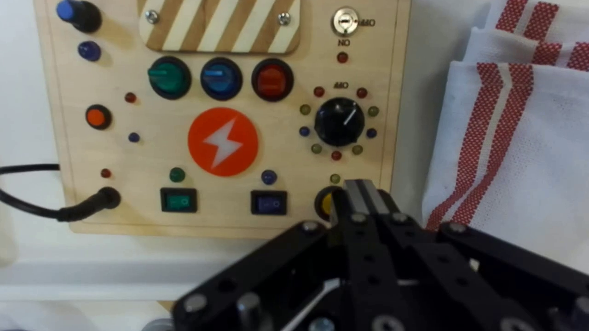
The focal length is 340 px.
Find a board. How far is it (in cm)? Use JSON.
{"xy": [221, 198], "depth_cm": 20.0}
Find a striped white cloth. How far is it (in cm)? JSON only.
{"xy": [543, 161], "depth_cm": 16.1}
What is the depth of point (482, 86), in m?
0.174
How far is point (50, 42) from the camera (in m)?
0.180
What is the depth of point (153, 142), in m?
0.192
